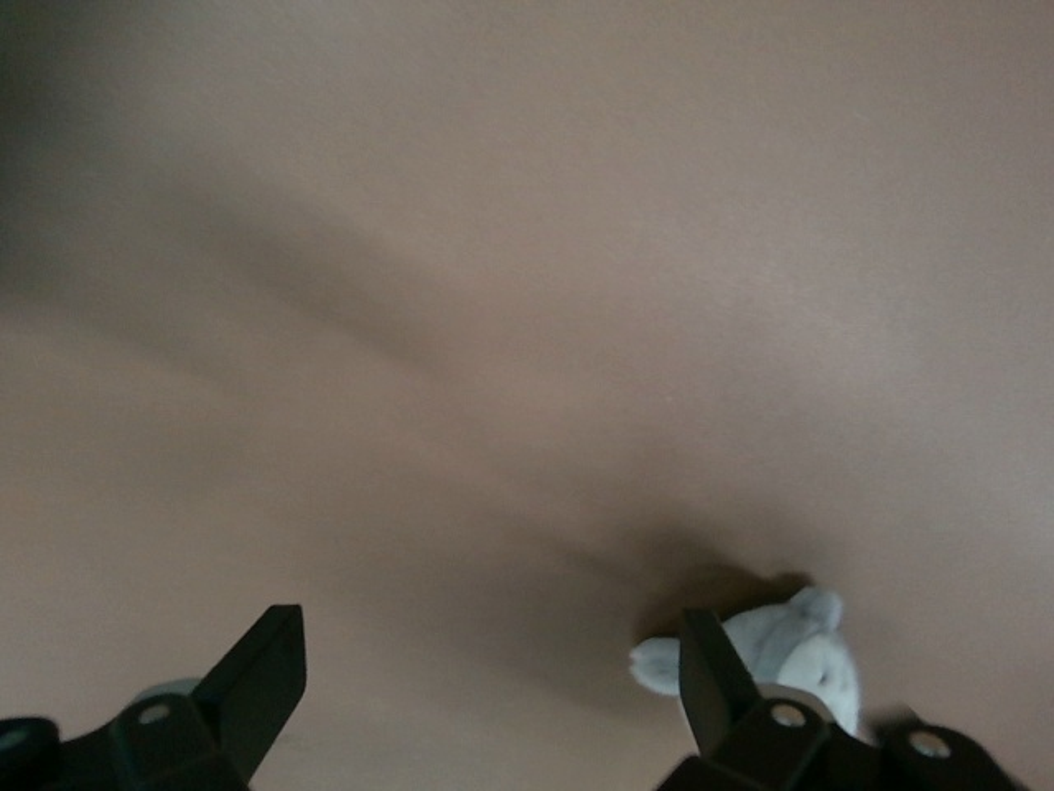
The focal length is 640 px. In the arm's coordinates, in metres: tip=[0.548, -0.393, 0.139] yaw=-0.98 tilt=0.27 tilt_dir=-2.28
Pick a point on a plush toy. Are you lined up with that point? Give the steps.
Plush toy: at (788, 643)
Going straight down, the gripper lands at: (486, 433)
Offset right in the picture ≈ 0.141 m
Offset up in the picture ≈ -0.102 m
Picture right, in the arm's axes = (cos(yaw), sin(yaw)) = (cos(-0.98), sin(-0.98)) = (0.557, -0.830)
Picture up, in the arm's axes = (-sin(yaw), cos(yaw)) = (0.830, 0.557)
Move = offset right × picture right + offset up × picture up = 0.141 × (0.557, -0.830) + (-0.102) × (0.830, 0.557) = (-0.006, -0.174) m
Target = tip + move = (0.548, -0.393) + (-0.006, -0.174) = (0.542, -0.567) m
Length of the move = √((-0.006)² + (-0.174)²) = 0.174 m
Lined up (within 0.02 m)? 0.174 ≥ 0.02, so no
